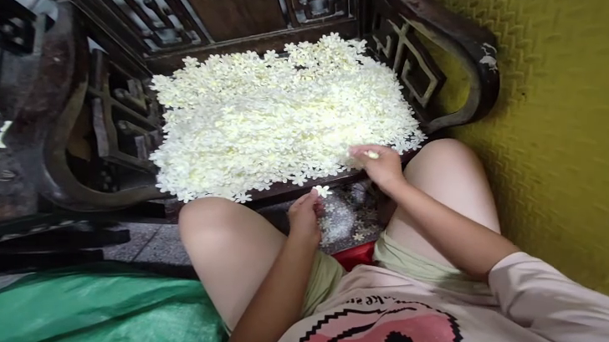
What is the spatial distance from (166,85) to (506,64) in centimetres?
71.2

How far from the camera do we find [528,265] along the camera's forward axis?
0.257 meters

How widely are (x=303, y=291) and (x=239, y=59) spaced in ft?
2.253

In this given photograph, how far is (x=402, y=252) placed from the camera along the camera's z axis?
400mm

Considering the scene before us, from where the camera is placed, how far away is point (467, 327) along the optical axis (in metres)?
0.205

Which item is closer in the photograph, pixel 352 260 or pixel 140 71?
pixel 352 260

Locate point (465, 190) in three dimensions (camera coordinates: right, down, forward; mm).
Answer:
(250, 41, 376)

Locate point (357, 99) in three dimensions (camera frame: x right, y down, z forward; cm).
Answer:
(10.9, -19.4, 52.8)

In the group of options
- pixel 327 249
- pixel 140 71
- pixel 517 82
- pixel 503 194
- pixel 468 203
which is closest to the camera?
pixel 517 82

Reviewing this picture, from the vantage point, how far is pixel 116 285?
0.619m

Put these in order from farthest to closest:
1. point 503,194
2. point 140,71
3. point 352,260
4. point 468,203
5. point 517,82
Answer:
point 140,71 > point 352,260 > point 503,194 > point 468,203 > point 517,82

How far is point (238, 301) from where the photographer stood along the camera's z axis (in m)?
0.383

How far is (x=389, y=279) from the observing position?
0.360 m

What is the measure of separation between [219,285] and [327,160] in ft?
1.073

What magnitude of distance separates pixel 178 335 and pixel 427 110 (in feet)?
2.436

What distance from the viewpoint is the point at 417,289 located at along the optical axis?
0.337 metres

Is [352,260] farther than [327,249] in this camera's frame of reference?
No

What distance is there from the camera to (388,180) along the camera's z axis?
37.4 cm

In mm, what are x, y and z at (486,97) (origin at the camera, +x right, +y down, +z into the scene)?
(253, -137, 335)

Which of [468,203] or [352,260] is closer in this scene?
[468,203]

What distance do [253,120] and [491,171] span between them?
43.9 cm

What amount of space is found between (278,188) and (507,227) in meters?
0.453

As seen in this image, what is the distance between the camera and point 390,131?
551mm
